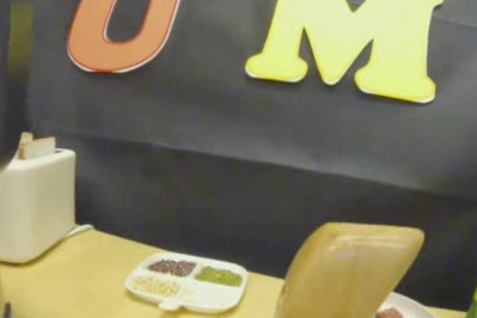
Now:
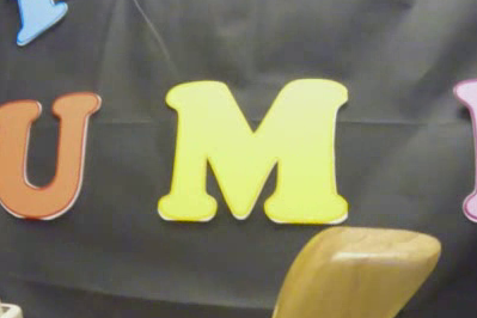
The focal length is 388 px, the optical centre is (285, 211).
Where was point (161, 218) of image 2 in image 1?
[248, 75]
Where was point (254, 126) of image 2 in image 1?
[353, 7]
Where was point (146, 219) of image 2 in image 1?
[230, 75]
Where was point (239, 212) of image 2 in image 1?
[329, 77]
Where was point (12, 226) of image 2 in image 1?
[79, 79]
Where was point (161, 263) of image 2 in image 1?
[238, 120]
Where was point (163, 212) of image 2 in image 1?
[250, 69]
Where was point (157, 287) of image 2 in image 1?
[229, 147]
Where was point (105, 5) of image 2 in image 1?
out of view
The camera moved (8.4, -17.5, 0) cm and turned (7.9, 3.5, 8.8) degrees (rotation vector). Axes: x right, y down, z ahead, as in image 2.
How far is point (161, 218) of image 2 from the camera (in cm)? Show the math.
Match in image 1: (248, 75)
Lens distortion: too large to triangulate
Depth ≈ 68.3 cm
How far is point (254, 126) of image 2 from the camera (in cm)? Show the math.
Match in image 1: (353, 7)
Lens distortion: too large to triangulate
Depth ≈ 68.3 cm
